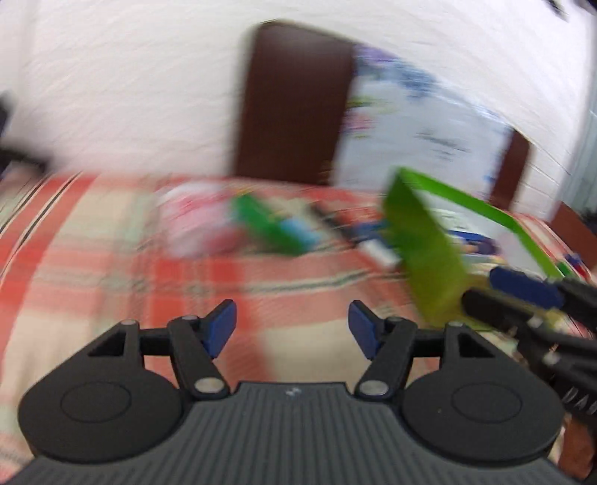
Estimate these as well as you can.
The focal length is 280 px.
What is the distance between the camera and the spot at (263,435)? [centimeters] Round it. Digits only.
4

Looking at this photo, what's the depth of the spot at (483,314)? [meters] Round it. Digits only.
0.12

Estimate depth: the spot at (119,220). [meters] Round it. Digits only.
0.26

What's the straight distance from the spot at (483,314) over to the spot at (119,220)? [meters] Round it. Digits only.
0.33

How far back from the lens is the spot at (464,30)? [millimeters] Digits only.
359

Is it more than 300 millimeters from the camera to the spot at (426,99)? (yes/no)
Yes

